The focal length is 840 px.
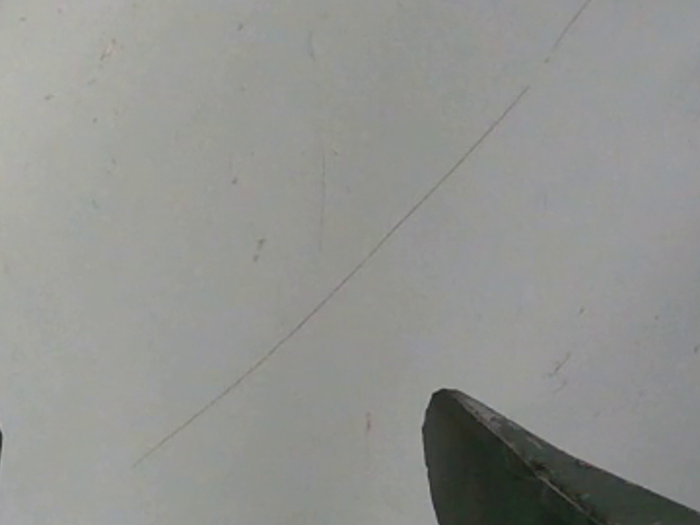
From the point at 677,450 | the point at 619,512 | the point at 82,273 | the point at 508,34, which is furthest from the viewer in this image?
the point at 82,273

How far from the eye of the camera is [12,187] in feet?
1.057

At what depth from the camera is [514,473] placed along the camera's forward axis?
109 millimetres

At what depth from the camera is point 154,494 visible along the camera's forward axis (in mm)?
299

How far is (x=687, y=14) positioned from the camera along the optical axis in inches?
10.67

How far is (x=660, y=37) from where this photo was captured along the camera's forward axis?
0.273 metres

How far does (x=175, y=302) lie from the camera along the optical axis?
0.303 metres

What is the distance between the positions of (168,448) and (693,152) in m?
0.197

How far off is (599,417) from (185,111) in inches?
6.89

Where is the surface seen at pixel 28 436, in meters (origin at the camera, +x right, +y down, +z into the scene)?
(-0.127, 0.069, 0.313)

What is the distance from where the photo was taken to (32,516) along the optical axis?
31.0 centimetres

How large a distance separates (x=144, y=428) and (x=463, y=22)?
0.180m

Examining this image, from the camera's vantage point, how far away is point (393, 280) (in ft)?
0.935

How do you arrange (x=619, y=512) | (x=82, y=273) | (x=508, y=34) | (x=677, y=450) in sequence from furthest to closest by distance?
(x=82, y=273) → (x=508, y=34) → (x=677, y=450) → (x=619, y=512)

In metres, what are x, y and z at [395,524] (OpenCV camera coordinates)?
(0.014, 0.087, 0.278)

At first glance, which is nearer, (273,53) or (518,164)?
(518,164)

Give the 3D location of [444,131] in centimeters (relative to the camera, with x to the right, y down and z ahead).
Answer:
(2.9, -4.3, 28.5)

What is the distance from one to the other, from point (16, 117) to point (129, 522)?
0.546ft

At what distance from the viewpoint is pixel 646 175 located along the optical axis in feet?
0.886

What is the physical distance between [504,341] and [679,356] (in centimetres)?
5.0

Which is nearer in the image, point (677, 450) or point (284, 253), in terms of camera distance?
point (677, 450)

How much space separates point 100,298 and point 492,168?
14.9 centimetres

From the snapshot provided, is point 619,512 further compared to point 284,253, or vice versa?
point 284,253
